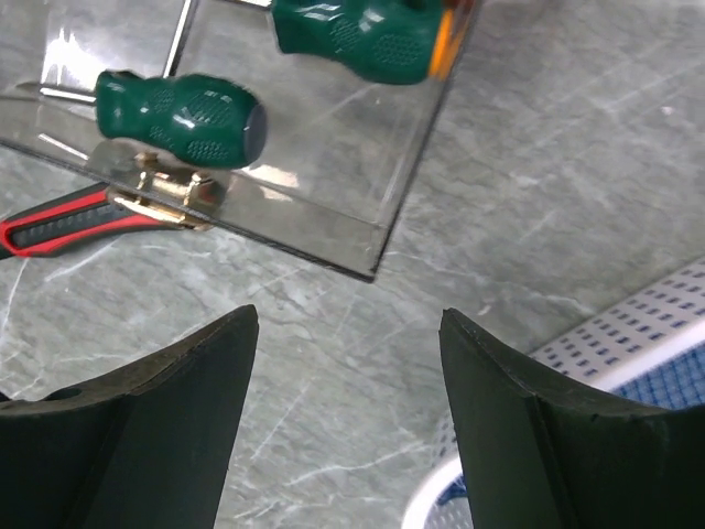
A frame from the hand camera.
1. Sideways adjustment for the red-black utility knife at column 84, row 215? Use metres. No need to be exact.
left 0.16
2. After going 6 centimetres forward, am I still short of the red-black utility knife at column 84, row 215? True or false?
true
